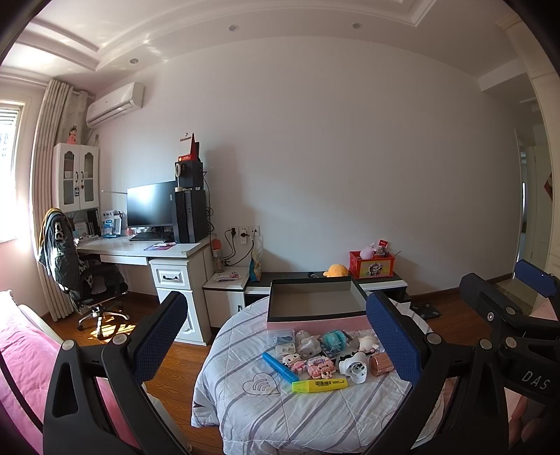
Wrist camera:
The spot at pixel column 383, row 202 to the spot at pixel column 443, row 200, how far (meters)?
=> Approximately 0.70 m.
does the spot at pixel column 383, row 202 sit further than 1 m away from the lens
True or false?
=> true
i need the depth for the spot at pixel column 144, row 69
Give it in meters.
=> Roughly 1.53 m from the viewpoint.
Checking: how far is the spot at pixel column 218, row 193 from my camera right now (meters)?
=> Roughly 1.69 m.
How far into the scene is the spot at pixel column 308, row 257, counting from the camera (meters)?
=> The spot at pixel column 308, row 257 sits about 1.72 m away.
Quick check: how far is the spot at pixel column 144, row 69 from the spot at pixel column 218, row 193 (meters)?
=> Straight line: 1.77 m.
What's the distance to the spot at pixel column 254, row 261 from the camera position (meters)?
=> 1.55 m or so.
